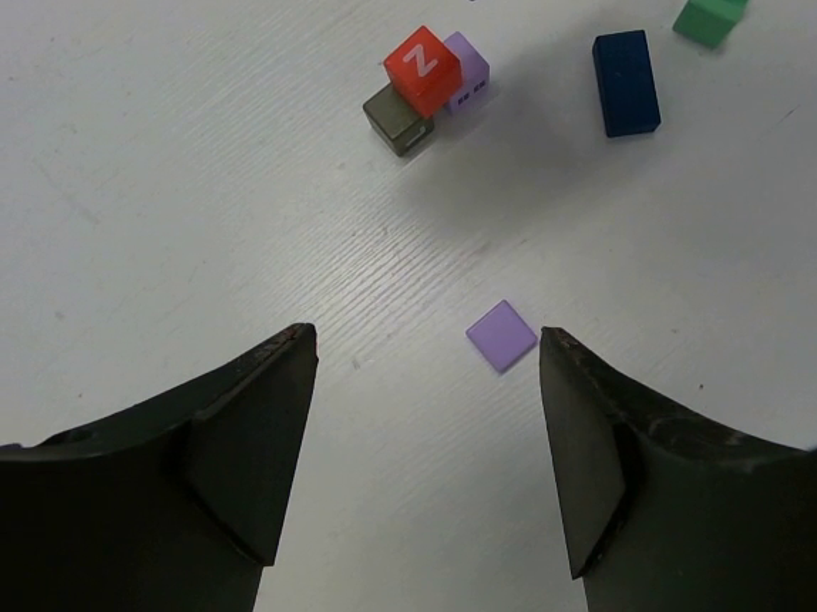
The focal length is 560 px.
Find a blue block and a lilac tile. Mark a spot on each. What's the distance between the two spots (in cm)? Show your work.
Blue block: at (628, 93), depth ≈ 32.8 cm
Lilac tile: at (501, 335), depth ≈ 32.1 cm
Gap in the image plane ≈ 16.0 cm
Depth gap = 32.8 − 32.1 = 0.7 cm
Total distance = √(gap in the image plane² + depth gap²) = √(16.0² + 0.7²) = 16.0 cm
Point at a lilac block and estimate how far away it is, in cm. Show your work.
Position in the image: (476, 70)
Edges: (466, 38), (467, 104)
Span in the image = √((467 − 466)² + (104 − 38)²) = 66 px
Actual span ≈ 3.7 cm
Distance from the camera = focal length × actual span / span in the image = 560 × 3.7 / 66 = 31.4 cm
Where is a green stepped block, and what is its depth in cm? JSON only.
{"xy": [716, 6], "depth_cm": 31.5}
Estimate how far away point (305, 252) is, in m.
0.342
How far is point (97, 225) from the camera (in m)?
0.353
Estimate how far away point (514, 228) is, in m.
0.336
